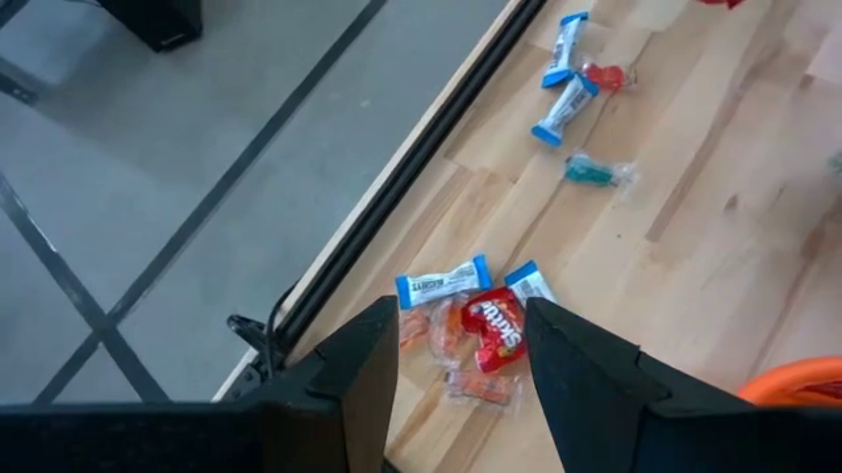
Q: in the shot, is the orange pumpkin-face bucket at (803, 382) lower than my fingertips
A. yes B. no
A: A.
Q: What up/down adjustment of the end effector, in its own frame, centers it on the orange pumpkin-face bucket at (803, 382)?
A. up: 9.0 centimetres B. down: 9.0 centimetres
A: B.
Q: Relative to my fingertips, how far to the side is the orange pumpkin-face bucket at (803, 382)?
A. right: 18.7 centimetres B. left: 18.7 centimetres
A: A.
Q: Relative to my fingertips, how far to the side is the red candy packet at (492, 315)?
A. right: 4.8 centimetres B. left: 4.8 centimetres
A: A.
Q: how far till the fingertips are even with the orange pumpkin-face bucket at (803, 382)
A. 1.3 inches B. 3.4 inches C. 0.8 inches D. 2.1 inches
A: B.
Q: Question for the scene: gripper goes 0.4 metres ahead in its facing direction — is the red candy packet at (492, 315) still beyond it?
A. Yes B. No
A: B.
